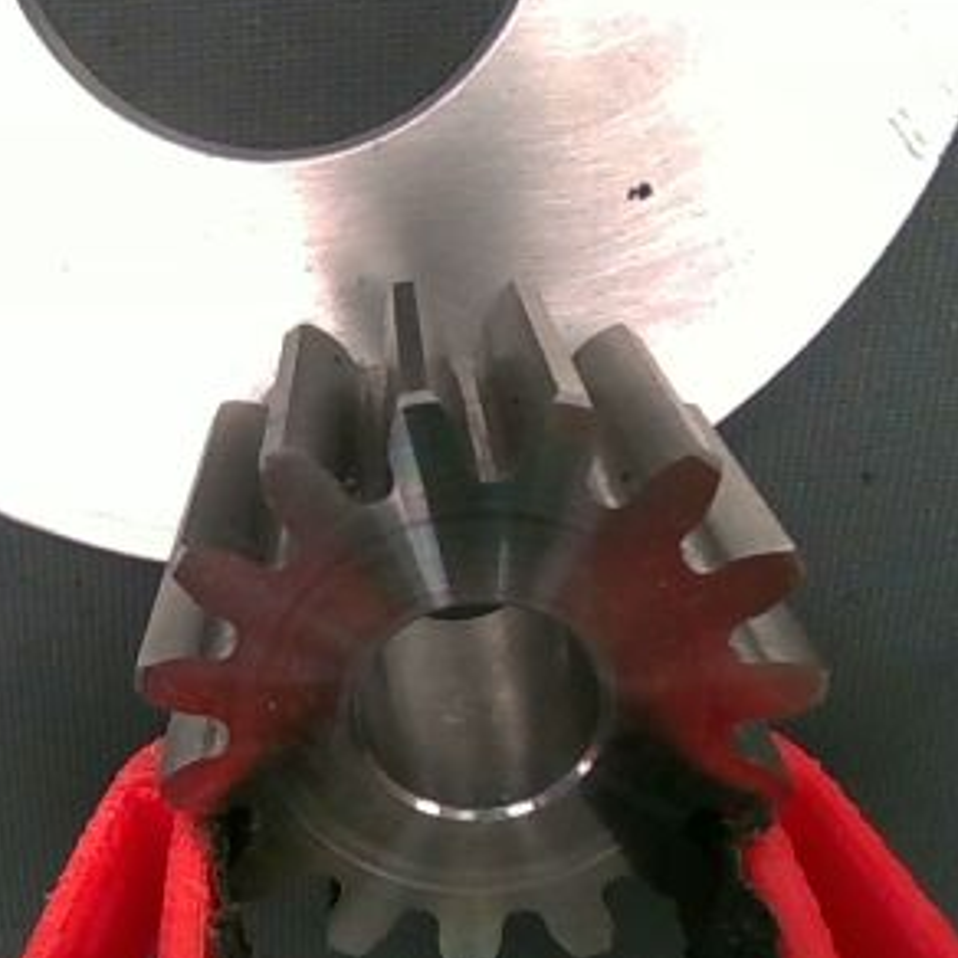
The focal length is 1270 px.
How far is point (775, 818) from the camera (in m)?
0.078
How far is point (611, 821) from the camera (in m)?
0.081
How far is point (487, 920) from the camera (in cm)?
8.5
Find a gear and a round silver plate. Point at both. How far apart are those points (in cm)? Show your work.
Gear: at (460, 575), depth ≈ 7.4 cm
Round silver plate: at (24, 283), depth ≈ 12.4 cm
Gap across the image ≈ 4.5 cm
Depth gap = 12.4 − 7.4 = 5.0 cm
Total distance = √(gap across the image² + depth gap²) = √(4.5² + 5.0²) = 6.7 cm
